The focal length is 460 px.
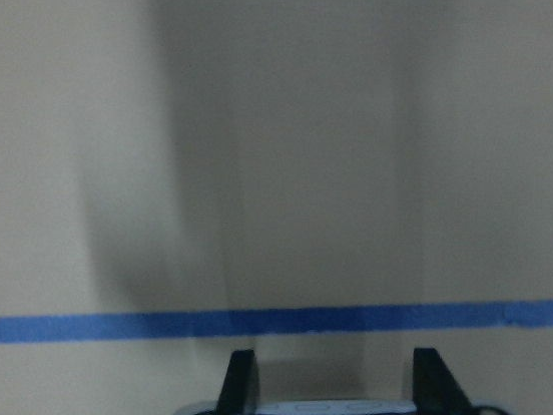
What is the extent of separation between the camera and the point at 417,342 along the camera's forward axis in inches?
6.91

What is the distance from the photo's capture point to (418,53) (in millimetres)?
154

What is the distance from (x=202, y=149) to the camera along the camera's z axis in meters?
0.161

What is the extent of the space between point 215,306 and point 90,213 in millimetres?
56

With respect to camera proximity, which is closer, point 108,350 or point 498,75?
point 498,75

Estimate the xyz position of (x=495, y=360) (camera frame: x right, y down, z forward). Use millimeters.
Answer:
(86, 60, 178)

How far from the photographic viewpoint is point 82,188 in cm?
16.4

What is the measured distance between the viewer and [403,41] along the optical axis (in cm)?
15.3

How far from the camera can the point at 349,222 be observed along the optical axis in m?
0.166

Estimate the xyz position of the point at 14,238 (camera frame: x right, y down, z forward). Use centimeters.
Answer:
(-9.2, 1.1, 16.8)

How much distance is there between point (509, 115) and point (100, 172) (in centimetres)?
14.4

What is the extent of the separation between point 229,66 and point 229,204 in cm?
4.7

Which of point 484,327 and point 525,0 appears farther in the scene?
point 484,327

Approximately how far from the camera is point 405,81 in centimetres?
15.6

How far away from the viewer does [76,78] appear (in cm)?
15.7

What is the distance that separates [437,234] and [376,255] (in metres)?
0.024

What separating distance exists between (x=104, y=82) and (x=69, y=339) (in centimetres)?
9.5

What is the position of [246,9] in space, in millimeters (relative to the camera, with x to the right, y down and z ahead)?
(-10, -65, 152)

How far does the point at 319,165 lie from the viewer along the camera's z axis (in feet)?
0.531

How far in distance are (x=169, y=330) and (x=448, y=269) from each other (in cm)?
10.6
